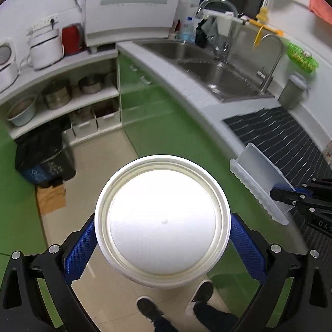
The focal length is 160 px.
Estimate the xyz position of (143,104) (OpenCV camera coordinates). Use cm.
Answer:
(-10.6, -29.8, 70.8)

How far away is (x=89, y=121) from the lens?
3.651 ft

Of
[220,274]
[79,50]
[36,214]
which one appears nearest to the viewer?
[220,274]

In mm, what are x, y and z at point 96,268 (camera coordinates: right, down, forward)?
(-444, 646, 775)

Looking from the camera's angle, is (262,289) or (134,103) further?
(134,103)

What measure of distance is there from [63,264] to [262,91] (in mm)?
786

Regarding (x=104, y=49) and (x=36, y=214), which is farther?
(x=36, y=214)

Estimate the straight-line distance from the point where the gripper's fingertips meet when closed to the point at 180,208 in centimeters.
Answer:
3.0

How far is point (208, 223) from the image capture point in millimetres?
100

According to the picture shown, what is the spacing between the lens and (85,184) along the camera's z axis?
1.08 meters

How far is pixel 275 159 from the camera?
31.4 centimetres

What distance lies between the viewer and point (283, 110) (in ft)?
1.59

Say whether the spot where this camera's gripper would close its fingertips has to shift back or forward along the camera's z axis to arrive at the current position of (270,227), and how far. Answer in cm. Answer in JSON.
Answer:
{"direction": "forward", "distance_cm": 14.3}

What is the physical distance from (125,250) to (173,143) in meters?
0.52

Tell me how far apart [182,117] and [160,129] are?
20.3 centimetres

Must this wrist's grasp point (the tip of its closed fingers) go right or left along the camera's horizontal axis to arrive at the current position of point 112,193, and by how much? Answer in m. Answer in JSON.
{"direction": "left", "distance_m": 0.036}

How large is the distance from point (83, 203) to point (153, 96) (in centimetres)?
87.3

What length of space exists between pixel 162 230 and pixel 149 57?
2.241 feet

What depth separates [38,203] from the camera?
906 mm

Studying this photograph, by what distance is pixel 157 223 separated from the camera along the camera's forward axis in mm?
98

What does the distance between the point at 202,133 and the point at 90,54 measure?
89.4cm

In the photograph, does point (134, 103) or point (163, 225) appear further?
point (134, 103)

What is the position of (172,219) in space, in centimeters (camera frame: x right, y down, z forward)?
(0.5, 3.5, 10.0)

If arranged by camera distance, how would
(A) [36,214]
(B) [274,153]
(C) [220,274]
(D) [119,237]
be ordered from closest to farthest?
(D) [119,237] → (B) [274,153] → (C) [220,274] → (A) [36,214]

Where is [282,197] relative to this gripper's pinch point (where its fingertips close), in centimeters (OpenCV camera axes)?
(14.8, -0.3, 2.5)

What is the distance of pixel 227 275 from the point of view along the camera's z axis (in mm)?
569

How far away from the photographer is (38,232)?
2.425ft
